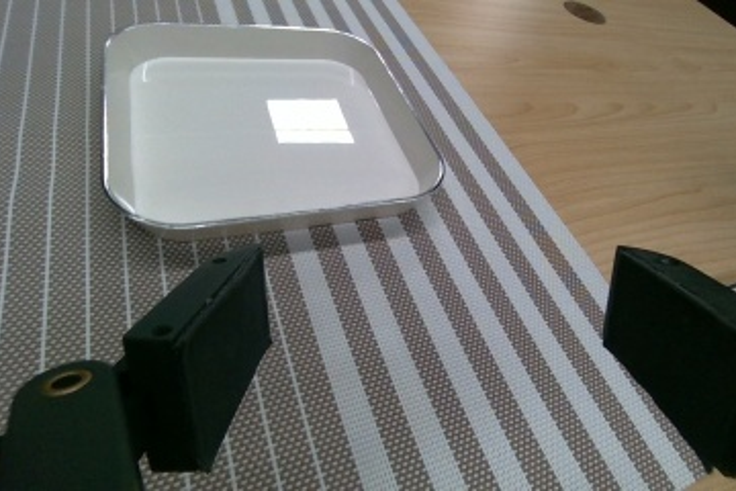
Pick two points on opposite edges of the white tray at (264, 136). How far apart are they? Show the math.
Physical size ≈ 15.2 cm
Edges: (105, 131), (424, 131)
Apparent size = 424 − 105 = 319 px
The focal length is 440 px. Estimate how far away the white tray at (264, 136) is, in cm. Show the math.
Distance = focal length × physical size ÷ apparent size = 440 × 15.2 ÷ 319 = 21.0 cm
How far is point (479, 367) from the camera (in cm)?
17.8
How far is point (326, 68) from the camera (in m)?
0.285
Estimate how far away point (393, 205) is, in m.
0.208
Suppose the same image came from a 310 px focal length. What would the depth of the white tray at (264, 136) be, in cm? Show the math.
Distance = focal length × physical size ÷ apparent size = 310 × 15.2 ÷ 319 = 14.8 cm
